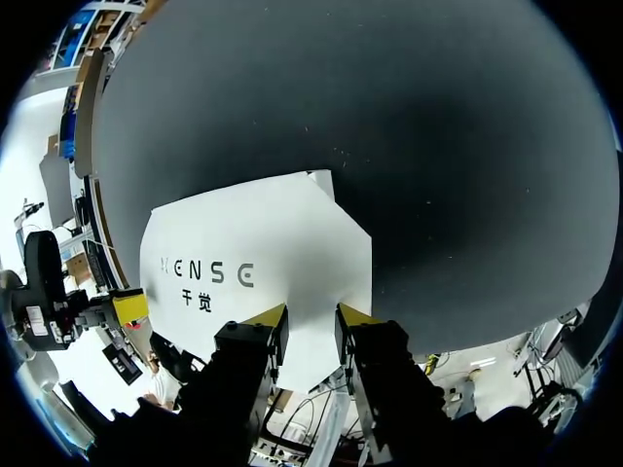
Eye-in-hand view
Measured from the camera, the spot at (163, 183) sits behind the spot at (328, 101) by 0.090 meters.
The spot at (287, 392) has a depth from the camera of 1.169 meters.
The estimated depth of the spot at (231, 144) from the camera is 0.170 meters.
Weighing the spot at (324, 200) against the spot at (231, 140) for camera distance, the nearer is the spot at (324, 200).
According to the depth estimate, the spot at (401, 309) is 0.165 meters from the camera.
